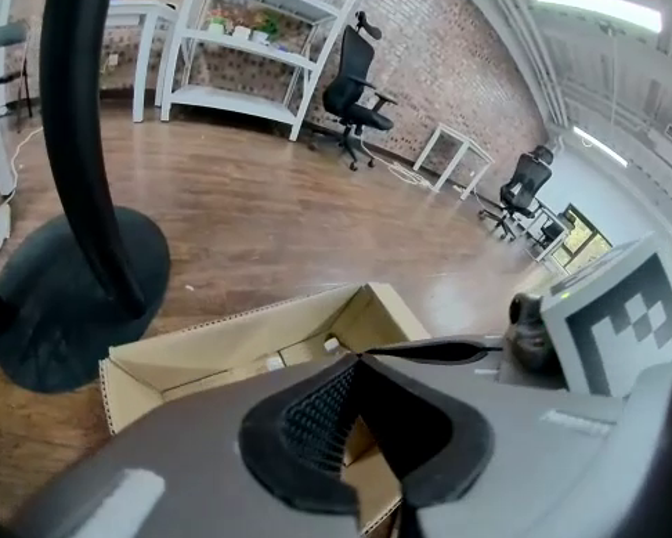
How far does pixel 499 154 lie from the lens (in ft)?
9.652

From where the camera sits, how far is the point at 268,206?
31.44 inches

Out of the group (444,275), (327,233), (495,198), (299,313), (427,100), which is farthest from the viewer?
(495,198)

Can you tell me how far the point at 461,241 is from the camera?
141.5 centimetres

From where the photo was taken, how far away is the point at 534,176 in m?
1.683

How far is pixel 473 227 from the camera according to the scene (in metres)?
1.894

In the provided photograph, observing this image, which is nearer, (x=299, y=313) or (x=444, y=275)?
(x=299, y=313)

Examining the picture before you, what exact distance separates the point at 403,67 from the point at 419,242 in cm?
208.6

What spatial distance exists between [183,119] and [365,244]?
1546 mm

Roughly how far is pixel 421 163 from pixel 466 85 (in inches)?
51.36

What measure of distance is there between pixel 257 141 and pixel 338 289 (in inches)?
52.96

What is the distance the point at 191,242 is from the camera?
1.802 feet

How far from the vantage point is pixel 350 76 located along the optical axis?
1066 mm

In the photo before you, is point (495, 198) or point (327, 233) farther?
point (495, 198)

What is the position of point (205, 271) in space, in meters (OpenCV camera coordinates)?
(-0.348, 0.012, 0.513)

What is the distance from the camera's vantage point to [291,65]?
1394mm

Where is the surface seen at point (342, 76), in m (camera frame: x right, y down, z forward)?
(0.017, -1.396, 1.155)

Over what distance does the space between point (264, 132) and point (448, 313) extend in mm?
1746

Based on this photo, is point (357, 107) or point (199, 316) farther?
point (357, 107)

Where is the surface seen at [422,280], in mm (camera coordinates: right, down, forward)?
(381, 53, 873)

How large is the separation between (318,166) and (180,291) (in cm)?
115.0

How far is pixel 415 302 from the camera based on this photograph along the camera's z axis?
75.2 cm

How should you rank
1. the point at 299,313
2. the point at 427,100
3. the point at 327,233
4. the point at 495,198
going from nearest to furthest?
the point at 299,313, the point at 327,233, the point at 427,100, the point at 495,198
